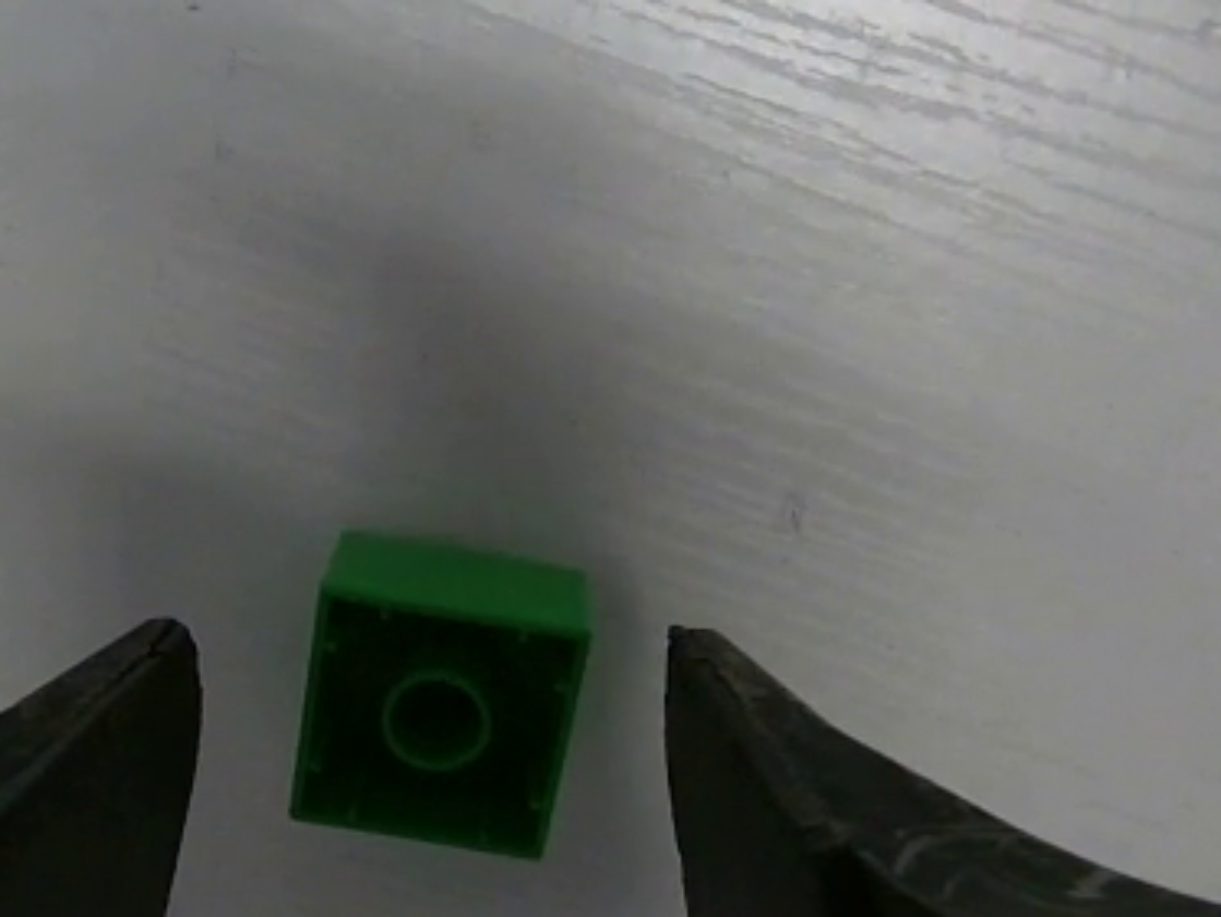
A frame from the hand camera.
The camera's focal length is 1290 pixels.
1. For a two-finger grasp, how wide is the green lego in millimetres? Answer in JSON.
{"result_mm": 31}
